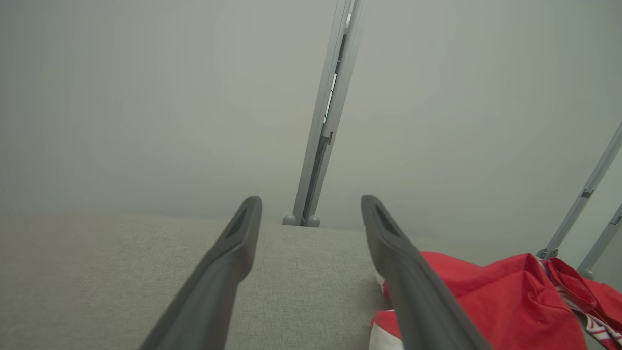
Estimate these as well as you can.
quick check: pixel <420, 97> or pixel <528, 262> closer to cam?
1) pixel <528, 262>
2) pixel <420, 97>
1
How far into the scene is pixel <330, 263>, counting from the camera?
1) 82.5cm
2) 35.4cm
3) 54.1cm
2
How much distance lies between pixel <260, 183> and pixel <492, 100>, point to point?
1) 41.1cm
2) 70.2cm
2
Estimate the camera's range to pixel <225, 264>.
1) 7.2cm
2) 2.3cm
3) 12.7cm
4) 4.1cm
1
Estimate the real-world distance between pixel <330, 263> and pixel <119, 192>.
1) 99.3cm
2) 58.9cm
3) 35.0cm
2
